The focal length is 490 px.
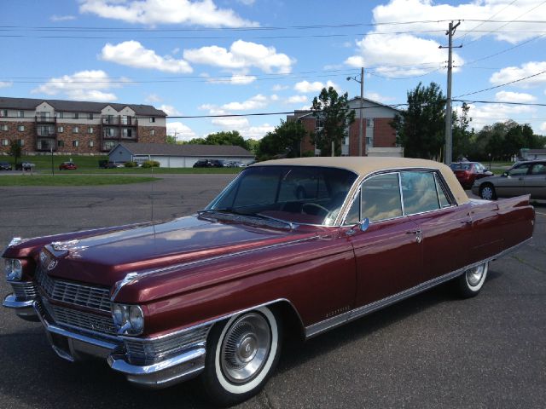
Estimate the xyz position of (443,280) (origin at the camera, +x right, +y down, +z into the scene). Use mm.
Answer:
(1603, 719, 4602)

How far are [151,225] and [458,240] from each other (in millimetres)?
2867

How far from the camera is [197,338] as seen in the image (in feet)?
8.87

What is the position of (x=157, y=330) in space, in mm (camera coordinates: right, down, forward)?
(-599, 652, 2529)

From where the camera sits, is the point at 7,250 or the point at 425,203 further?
the point at 425,203

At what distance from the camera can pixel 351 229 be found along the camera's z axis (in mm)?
3781

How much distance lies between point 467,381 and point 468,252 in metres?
1.75

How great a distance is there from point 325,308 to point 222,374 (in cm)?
86

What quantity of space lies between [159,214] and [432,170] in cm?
905

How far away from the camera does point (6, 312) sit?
4859 mm

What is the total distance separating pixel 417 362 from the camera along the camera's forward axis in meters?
3.71

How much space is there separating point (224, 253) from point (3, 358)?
205cm

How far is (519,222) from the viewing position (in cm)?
572

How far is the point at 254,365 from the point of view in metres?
3.16

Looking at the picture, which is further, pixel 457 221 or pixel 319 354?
pixel 457 221

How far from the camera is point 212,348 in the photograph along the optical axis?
112 inches

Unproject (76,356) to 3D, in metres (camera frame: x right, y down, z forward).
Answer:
(-1.16, 0.90, 2.87)

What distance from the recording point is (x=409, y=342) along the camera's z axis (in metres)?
4.09

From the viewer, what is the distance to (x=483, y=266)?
5.48 meters

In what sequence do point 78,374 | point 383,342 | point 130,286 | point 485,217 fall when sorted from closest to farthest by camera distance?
point 130,286, point 78,374, point 383,342, point 485,217

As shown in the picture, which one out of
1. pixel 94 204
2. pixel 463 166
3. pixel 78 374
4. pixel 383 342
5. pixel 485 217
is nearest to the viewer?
pixel 78 374

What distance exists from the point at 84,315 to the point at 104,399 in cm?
64

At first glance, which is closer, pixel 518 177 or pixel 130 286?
pixel 130 286
